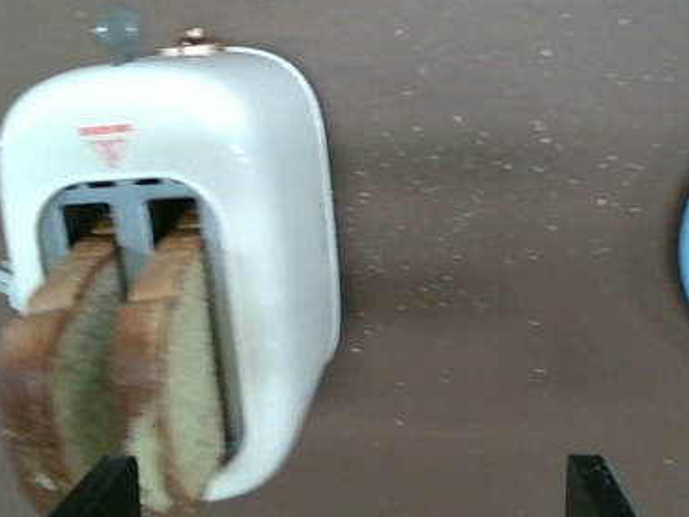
Prompt: What is the fingertip distance to the bread slice at [170, 366] in cm? Leave out the unit.
Response: 14.2

